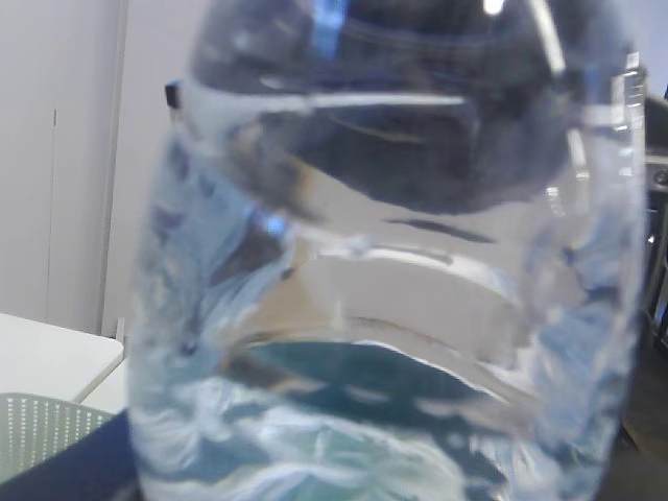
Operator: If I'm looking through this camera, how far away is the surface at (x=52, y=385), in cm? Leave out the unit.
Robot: 65.3
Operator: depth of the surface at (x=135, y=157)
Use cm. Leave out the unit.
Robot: 194.7
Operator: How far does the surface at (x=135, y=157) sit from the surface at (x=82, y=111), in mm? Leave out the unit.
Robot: 282
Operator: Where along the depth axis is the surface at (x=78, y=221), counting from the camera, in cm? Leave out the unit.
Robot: 178.4
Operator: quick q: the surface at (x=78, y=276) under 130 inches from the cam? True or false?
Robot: true
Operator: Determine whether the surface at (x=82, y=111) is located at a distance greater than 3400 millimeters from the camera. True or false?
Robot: false
